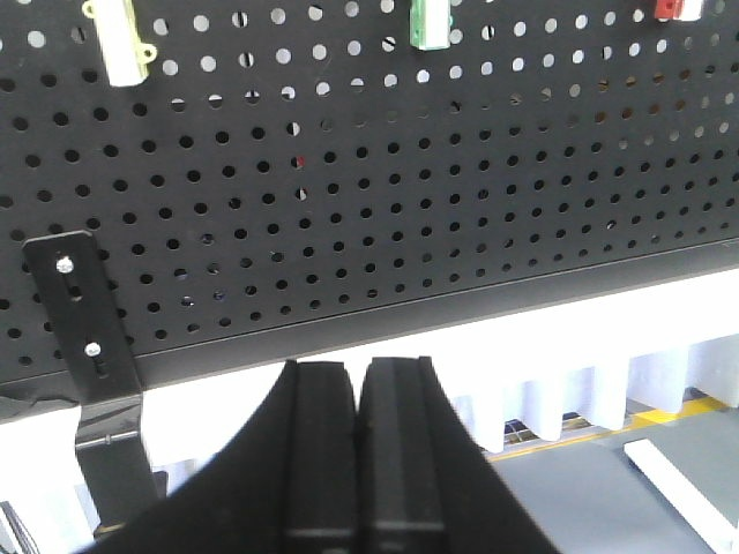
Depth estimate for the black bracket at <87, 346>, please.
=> around 28.0 centimetres
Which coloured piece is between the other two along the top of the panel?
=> The green and white piece is between the other two.
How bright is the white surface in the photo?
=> It is very bright and looks washed out, with little detail visible.
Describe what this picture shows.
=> A black perforated panel with a few coloured pieces near its top stands behind a white surface, with a dark two-part gripper in the foreground and a grey floor below.
